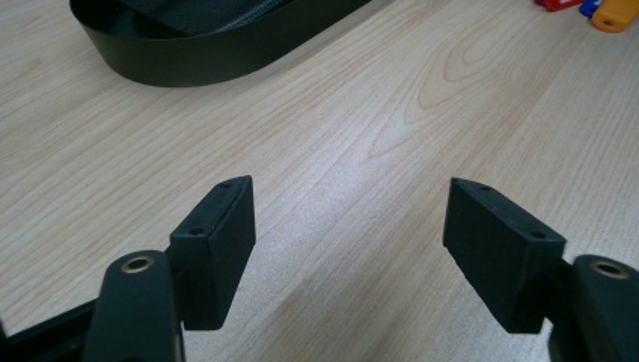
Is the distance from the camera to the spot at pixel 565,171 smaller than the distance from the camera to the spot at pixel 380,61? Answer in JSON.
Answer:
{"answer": true}
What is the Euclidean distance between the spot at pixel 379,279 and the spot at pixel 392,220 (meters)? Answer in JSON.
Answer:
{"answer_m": 0.027}
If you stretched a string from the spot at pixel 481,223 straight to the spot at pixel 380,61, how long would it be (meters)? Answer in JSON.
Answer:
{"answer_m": 0.152}
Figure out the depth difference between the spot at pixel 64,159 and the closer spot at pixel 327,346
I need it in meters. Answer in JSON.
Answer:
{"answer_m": 0.054}
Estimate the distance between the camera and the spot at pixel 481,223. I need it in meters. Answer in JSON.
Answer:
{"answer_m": 0.080}
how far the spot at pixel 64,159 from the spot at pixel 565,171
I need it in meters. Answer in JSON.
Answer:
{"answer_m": 0.246}
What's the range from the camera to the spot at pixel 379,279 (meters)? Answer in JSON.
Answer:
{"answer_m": 0.125}
